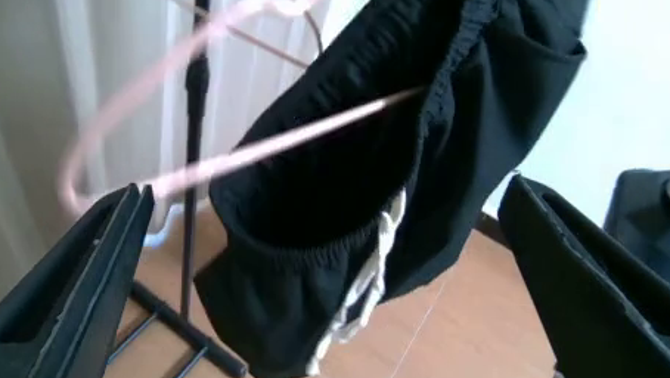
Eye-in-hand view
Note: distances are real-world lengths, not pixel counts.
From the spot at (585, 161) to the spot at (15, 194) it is 1498 millimeters.
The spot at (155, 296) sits 1268 millimeters from the camera.
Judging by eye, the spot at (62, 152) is 878 millimeters from the camera.
